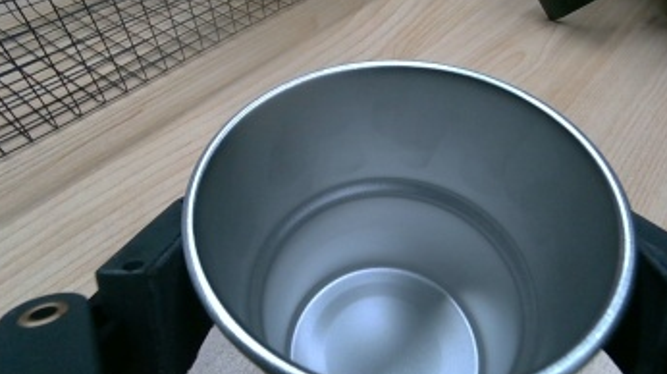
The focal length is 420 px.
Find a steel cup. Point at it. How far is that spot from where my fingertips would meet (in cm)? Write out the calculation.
Where the fingertips would meet: at (384, 215), depth ≈ 11.4 cm
Steel cup: at (409, 236), depth ≈ 11.5 cm
Ahead = object depth - fingertip depth = 11.5 - 11.4 = 0.1 cm
Right of the fingertips ≈ 0.7 cm
Down from the fingertips ≈ 0.6 cm
Distance = √(ahead² + right² + down²) = √(0.1² + 0.7² + 0.6²) = 0.9 cm
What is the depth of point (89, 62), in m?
0.256
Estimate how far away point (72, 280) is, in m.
0.159
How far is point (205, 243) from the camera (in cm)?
6.5
